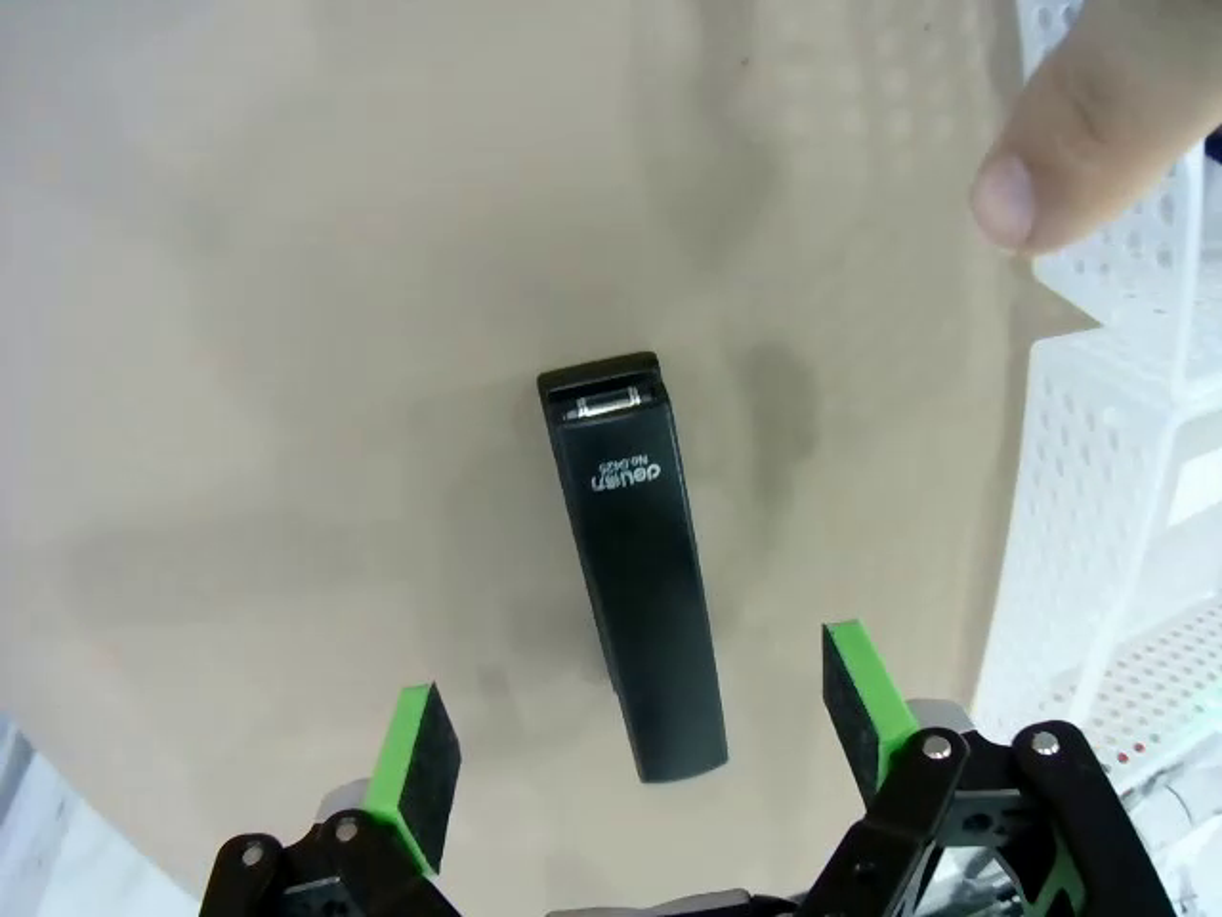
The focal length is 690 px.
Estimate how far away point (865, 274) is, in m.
0.182
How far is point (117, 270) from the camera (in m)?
0.147
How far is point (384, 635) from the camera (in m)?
0.216
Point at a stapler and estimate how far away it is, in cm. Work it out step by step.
Location: (636, 562)
Edge pixels: (586, 582), (697, 556)
Apparent size = sqrt((697 - 586)^2 + (582 - 556)^2) = 114 px
Physical size ≈ 2.8 cm
Distance = focal length * physical size / apparent size = 690 * 2.8 / 114 = 16.9 cm
